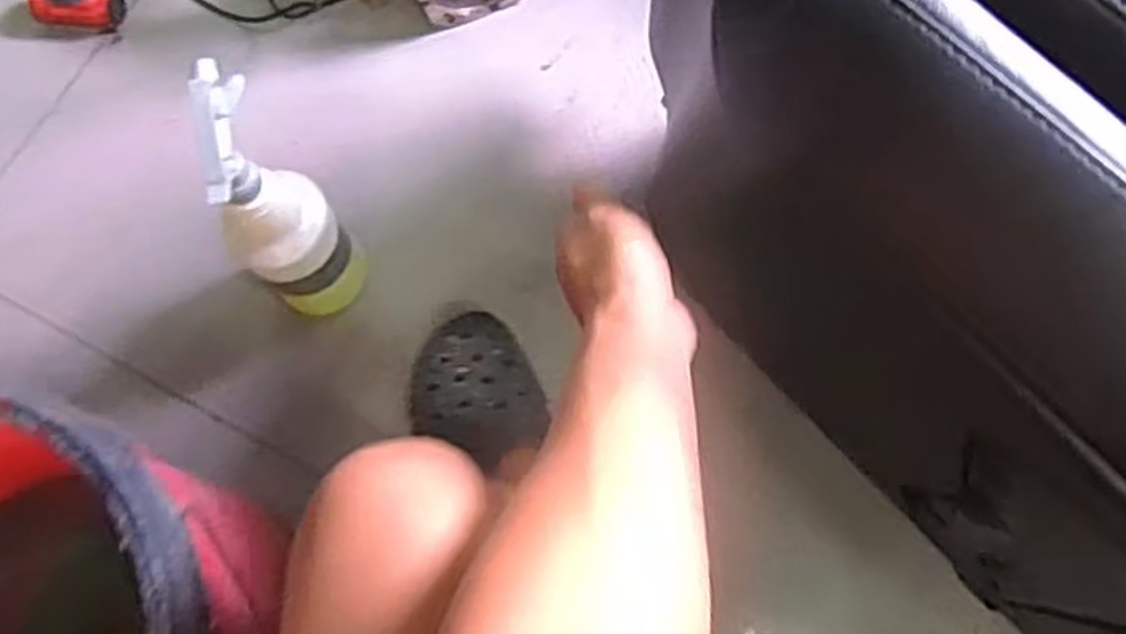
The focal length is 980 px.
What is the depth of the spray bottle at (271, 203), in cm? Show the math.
Edges: (196, 60), (349, 307)
Physical size ≈ 24.0 cm
Apparent size = √((349 - 196)² + (307 - 60)²) = 291 px
Distance from the camera = focal length × physical size / apparent size = 980 × 24.0 / 291 = 80.8 cm
